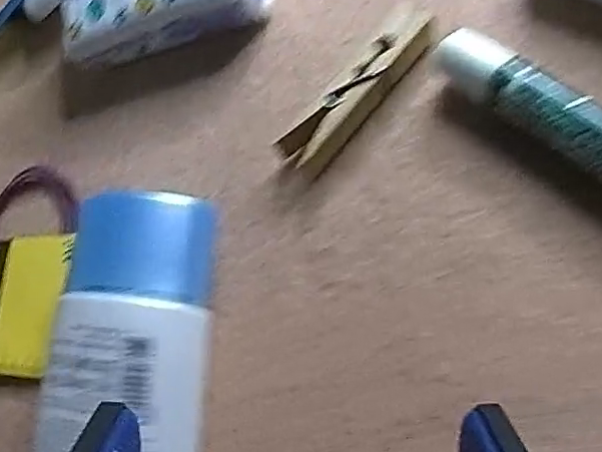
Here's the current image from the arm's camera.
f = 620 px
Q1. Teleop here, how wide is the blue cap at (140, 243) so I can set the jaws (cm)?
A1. 4.0 cm

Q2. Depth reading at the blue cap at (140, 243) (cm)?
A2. 16.6 cm

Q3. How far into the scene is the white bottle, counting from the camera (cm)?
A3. 16.1 cm

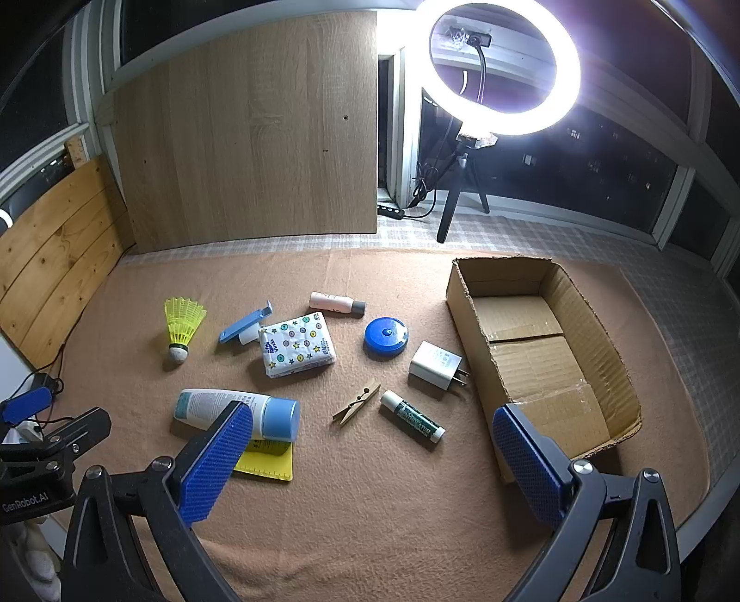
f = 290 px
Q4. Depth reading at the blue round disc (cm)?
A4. 32.1 cm

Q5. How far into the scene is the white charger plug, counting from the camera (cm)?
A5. 28.4 cm

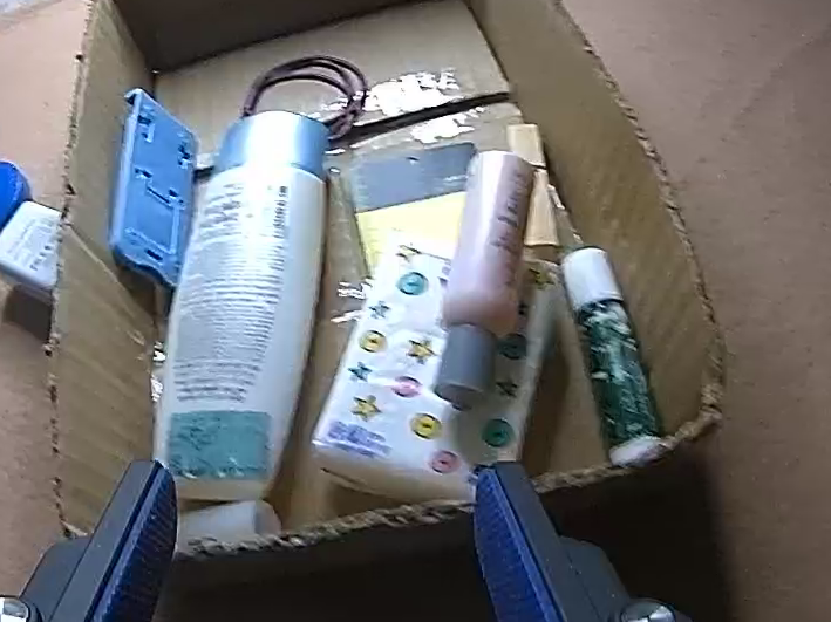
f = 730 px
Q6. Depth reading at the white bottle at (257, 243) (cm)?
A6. 23.2 cm

